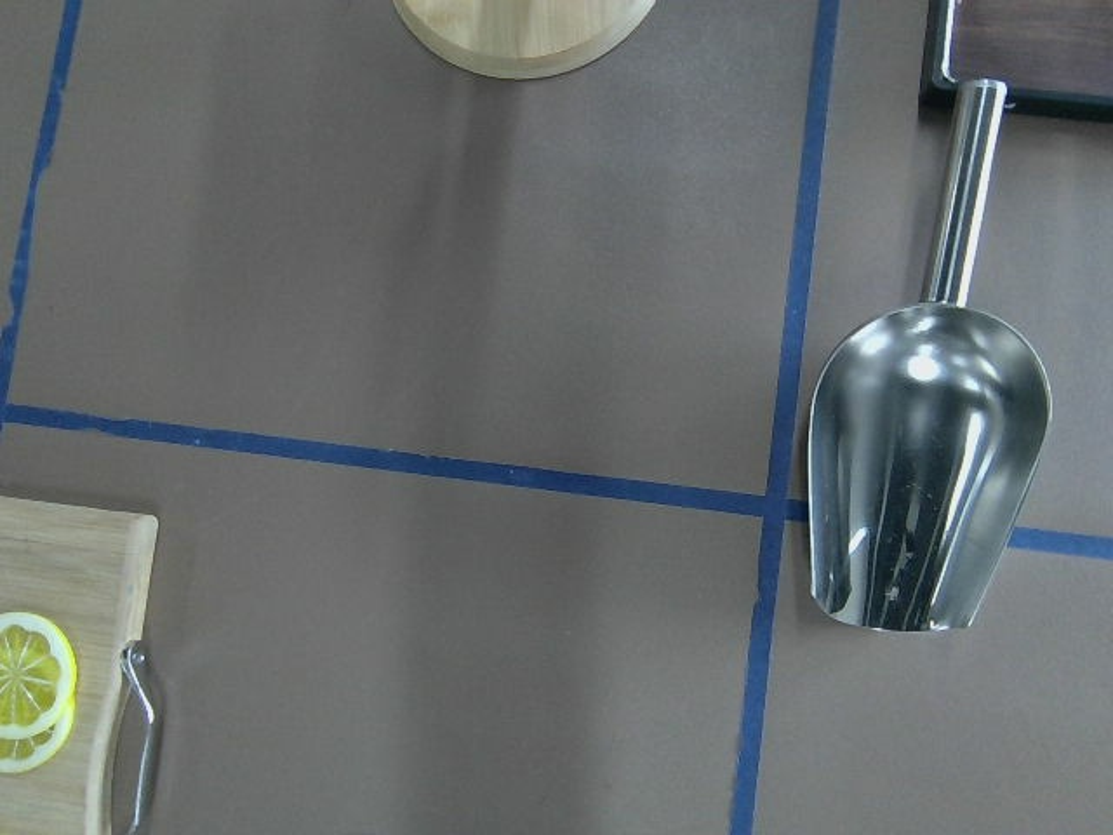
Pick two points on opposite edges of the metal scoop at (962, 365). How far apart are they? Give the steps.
Real size ≈ 8.2 cm
Endpoints: (856, 330), (1049, 394)
Size in pixels = √((1049 − 856)² + (394 − 330)²) = 203 px
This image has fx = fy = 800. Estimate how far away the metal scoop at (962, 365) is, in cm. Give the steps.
Distance = focal length × real size ÷ size in pixels = 800 × 8.2 ÷ 203 = 32.3 cm
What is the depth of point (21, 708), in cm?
38.0
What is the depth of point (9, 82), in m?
0.436
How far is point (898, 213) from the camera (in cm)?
39.0
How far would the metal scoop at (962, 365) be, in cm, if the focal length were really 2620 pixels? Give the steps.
Distance = focal length × real size ÷ size in pixels = 2620 × 8.2 ÷ 203 = 105.8 cm
